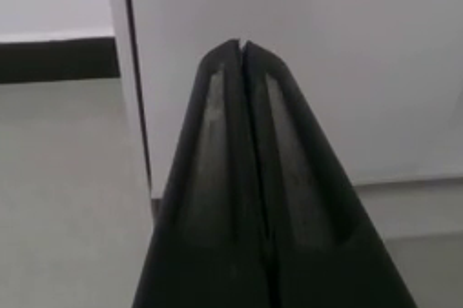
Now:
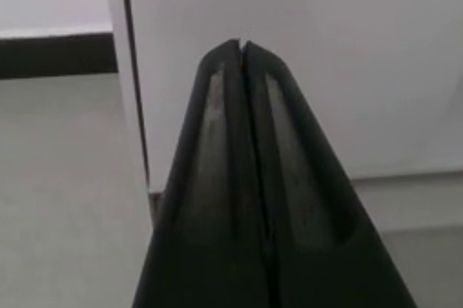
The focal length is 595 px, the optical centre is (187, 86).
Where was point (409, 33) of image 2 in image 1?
[412, 37]
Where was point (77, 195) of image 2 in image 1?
[79, 200]
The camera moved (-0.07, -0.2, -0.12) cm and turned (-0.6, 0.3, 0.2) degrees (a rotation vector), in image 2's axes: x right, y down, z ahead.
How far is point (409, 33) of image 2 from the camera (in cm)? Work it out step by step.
Same point in image 1: (412, 37)
Lens distortion: small
With the camera's turn undone = (412, 37) rotated by (0.6, -0.3, -0.2) degrees = (408, 30)
Shift in y = 30 − 33 = -3 px, too small to triangulate
Depth by eye ≈ 42.4 cm
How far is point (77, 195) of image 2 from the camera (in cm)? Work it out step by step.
Same point in image 1: (79, 200)
Lens distortion: small
With the camera's turn undone = (79, 200) rotated by (0.6, -0.3, -0.2) degrees = (76, 194)
Shift in x = 76 − 77 = -1 px, too small to triangulate
Depth by eye ≈ 71.6 cm
